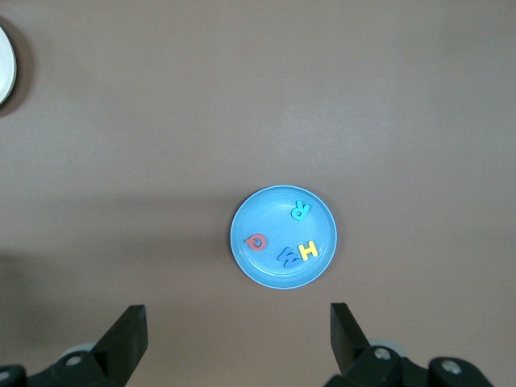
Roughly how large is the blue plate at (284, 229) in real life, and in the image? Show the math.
Real span ≈ 19.6 cm
Opposite edges: (230, 237), (336, 237)
Apparent span = 336 - 230 = 106 px
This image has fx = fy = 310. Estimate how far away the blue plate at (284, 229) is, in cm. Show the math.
Depth = focal length * real span / apparent span = 310 * 19.6 / 106 = 57.3 cm
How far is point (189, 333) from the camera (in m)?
0.627
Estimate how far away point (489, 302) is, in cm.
60.6
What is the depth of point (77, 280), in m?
0.621
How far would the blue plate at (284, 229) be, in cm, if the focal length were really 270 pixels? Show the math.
Depth = focal length * real span / apparent span = 270 * 19.6 / 106 = 49.9 cm
